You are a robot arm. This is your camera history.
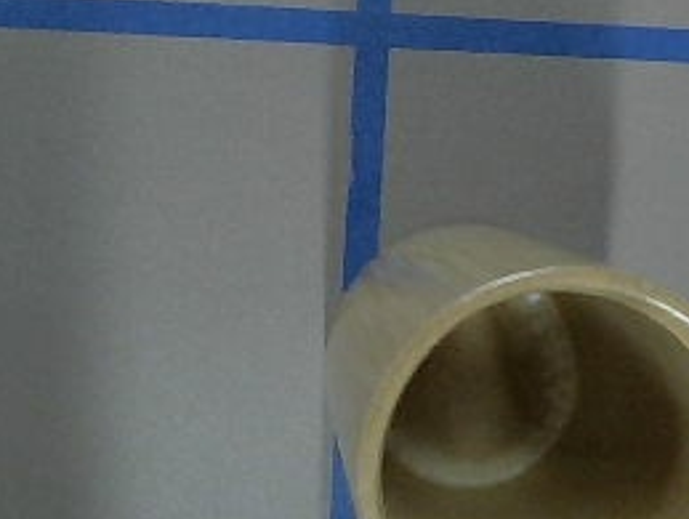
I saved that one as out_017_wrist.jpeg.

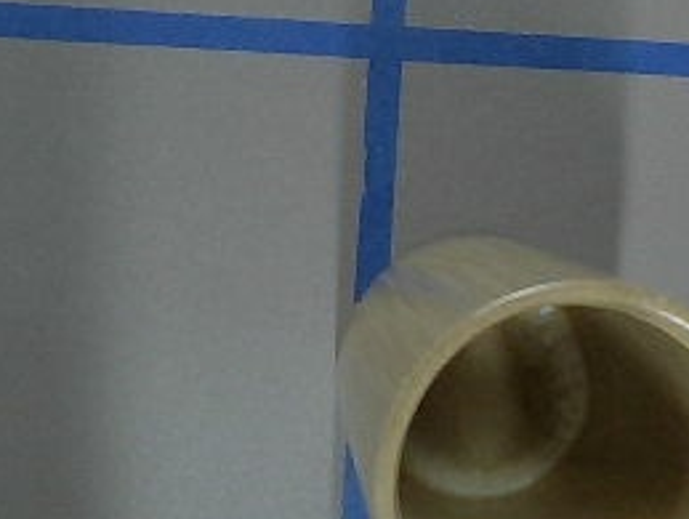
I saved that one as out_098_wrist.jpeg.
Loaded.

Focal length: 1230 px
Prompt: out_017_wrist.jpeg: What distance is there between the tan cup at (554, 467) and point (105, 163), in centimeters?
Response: As the crow flies, the tan cup at (554, 467) to point (105, 163) is 15.3 centimeters.

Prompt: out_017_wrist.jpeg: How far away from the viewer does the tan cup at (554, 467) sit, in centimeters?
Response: The tan cup at (554, 467) is at a depth of 35.0 centimeters.

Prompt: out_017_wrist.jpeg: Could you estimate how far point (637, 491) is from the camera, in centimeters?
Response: The depth at point (637, 491) is 29.8 centimeters.

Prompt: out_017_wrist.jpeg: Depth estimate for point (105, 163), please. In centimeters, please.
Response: Measured from the camera, point (105, 163) is 35.1 centimeters away.

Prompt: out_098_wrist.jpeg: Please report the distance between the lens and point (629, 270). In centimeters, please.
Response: The camera is separated from point (629, 270) by 36.8 centimeters.

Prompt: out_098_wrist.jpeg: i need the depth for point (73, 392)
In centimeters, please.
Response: Measured from the camera, point (73, 392) is 36.0 centimeters away.

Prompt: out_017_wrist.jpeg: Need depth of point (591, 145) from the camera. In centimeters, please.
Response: The distance between the lens and point (591, 145) is 36.1 centimeters.

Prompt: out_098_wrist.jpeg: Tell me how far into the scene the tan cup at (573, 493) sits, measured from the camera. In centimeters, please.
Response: The distance between the lens and the tan cup at (573, 493) is 34.2 centimeters.

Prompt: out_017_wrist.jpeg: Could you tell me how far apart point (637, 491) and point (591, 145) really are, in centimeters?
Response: The 3D distance between point (637, 491) and point (591, 145) comes to 10.8 centimeters.

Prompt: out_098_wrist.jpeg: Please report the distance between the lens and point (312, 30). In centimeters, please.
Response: The distance from the camera to point (312, 30) is 35.4 centimeters.

